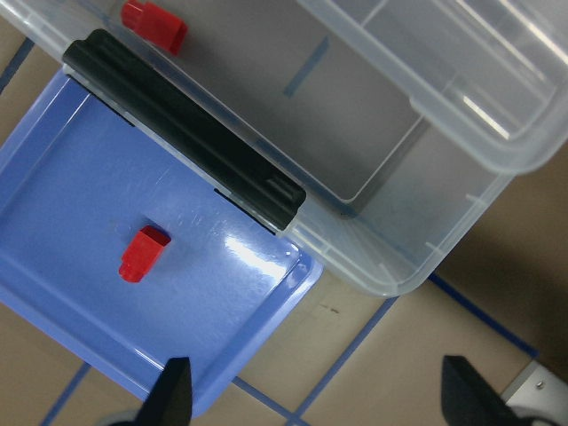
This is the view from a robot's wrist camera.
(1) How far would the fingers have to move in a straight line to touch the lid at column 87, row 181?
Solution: Close to 0.375 metres.
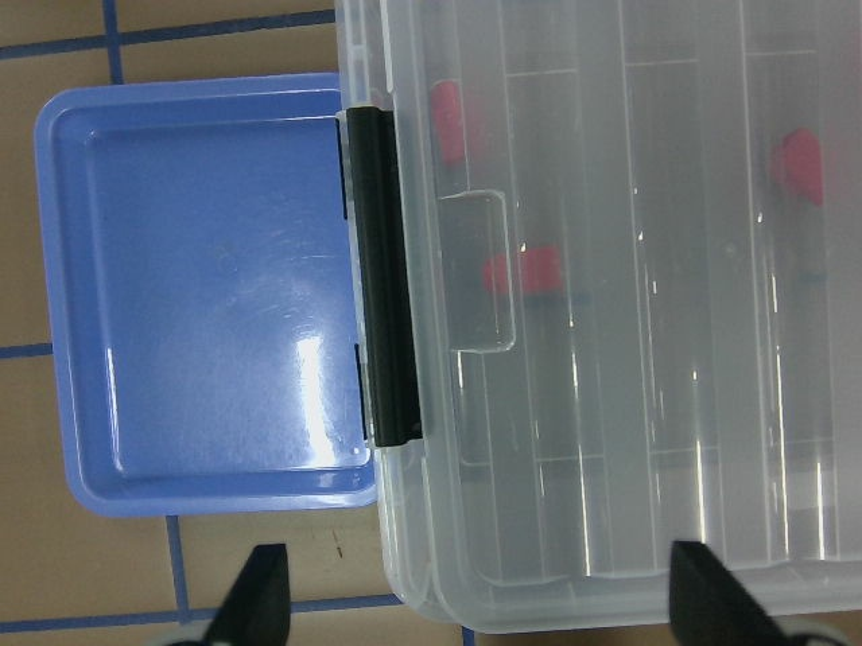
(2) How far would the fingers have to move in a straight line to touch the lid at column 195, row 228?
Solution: Close to 0.422 metres.
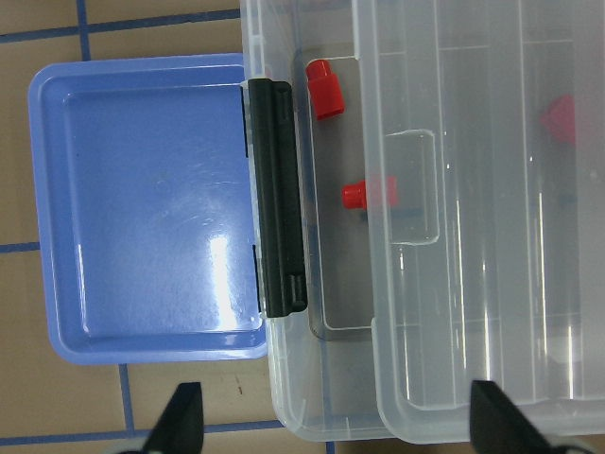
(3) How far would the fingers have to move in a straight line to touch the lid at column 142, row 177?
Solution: Close to 0.415 metres.
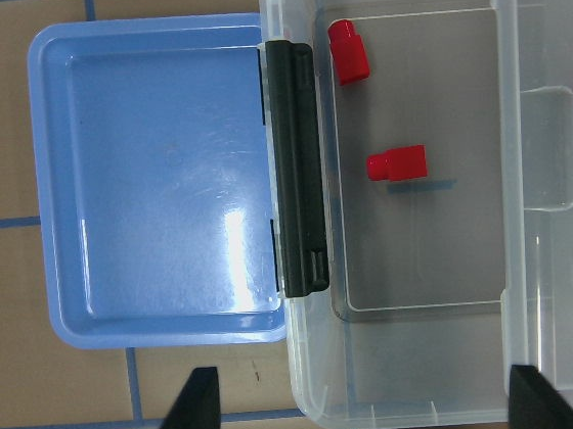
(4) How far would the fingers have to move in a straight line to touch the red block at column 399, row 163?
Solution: Close to 0.322 metres.
